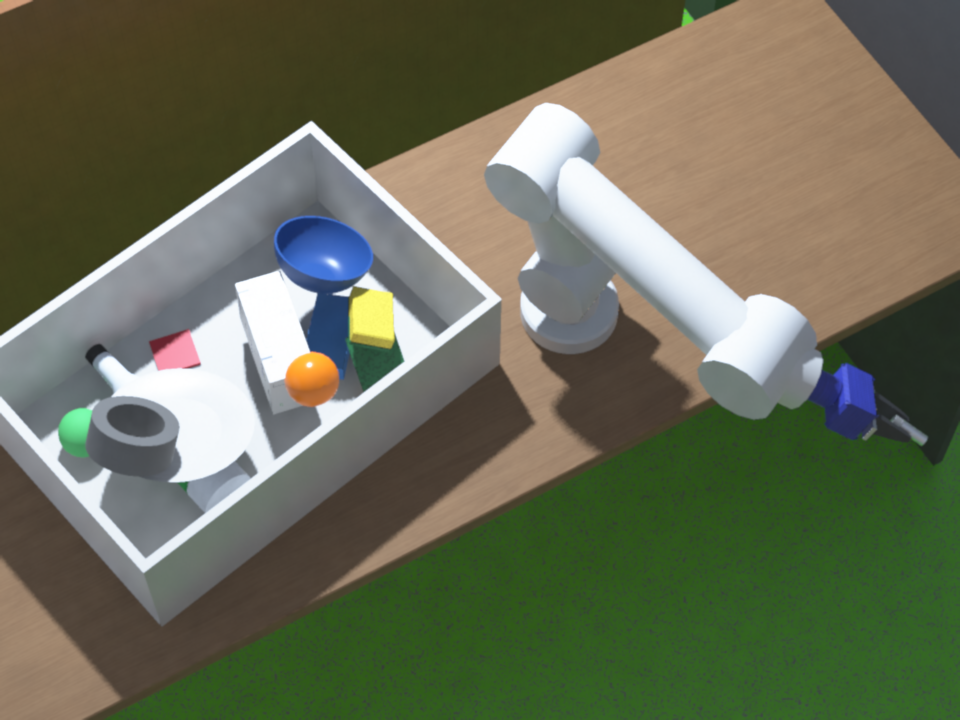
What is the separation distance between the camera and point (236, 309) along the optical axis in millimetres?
2869

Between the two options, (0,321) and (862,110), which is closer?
(862,110)

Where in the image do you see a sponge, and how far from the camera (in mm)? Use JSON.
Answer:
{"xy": [371, 318], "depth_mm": 2711}

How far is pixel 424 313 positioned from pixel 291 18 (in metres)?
0.58

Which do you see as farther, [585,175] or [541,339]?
[541,339]

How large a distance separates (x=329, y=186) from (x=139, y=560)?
678mm

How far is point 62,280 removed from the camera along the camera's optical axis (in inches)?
131.97

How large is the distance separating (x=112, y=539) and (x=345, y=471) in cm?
34.9

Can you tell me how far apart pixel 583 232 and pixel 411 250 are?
0.33 meters

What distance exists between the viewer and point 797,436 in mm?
3581

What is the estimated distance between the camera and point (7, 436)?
2.67m

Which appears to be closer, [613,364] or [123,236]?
[613,364]

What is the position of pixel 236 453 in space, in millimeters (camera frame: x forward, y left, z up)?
(2625, 320, -123)

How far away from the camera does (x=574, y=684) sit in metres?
3.34

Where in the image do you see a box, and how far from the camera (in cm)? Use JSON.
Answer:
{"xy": [330, 330], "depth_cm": 281.7}

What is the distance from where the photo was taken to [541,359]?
9.291 ft

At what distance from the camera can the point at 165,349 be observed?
2.83m

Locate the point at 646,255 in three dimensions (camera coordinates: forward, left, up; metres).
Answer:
(2.521, -0.210, 0.132)

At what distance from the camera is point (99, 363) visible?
9.069ft
